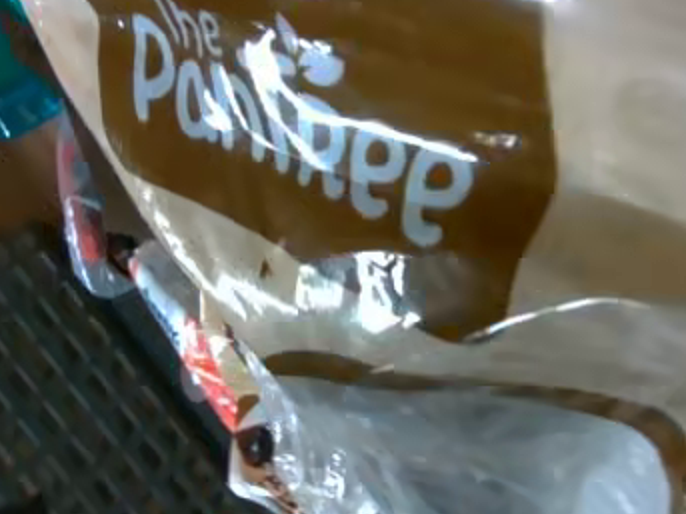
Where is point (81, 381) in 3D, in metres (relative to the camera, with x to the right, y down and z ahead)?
(-0.216, 0.103, 0.533)

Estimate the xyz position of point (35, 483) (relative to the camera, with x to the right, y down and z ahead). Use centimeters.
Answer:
(-24.0, 17.7, 49.9)

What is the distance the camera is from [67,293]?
0.550 meters

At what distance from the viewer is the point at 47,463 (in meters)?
0.506

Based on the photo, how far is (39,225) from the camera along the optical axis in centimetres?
56.9

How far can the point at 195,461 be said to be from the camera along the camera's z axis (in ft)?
1.806

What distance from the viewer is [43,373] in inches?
20.60

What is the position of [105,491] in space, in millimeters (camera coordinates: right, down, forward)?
(-192, 189, 516)

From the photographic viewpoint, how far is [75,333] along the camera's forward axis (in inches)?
21.33

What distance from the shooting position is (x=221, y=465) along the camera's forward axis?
558 millimetres

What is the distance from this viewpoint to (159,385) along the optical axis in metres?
0.559

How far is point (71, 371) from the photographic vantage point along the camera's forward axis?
0.532 m
